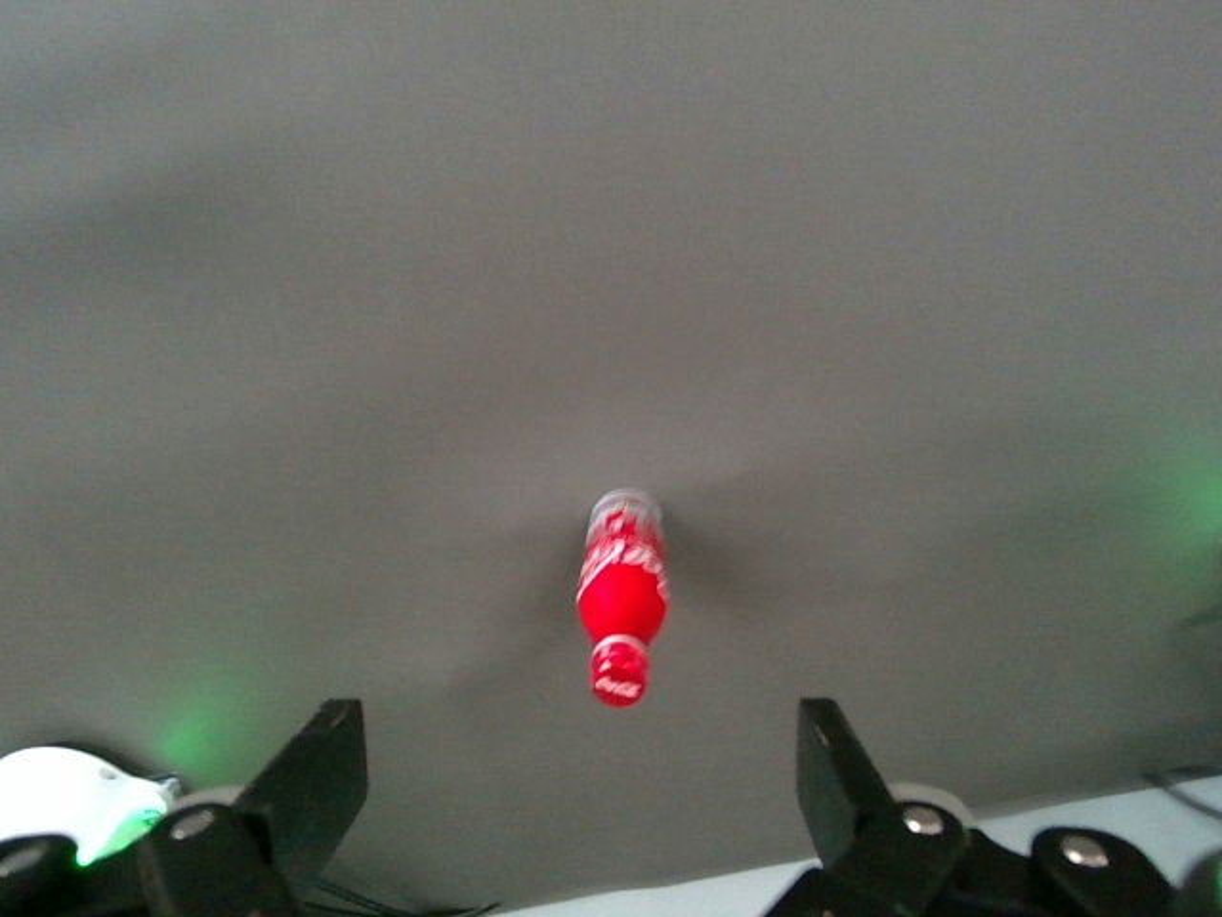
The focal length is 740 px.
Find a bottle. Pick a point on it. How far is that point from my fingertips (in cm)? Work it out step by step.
Where the fingertips would meet: pixel (573, 712), depth ≈ 15.5 cm
Bottle: pixel (621, 587), depth ≈ 38.7 cm
Ahead = object depth - fingertip depth = 38.7 - 15.5 = 23.2 cm
Right of the fingertips ≈ 1.1 cm
Down from the fingertips ≈ 1.4 cm
Straight-line distance = sqrt(ahead^2 + right^2 + down^2) = sqrt(23.2^2 + 1.1^2 + 1.4^2) = 23.3 cm
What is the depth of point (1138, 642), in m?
0.56
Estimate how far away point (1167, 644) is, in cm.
55.9
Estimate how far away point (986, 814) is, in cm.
61.2
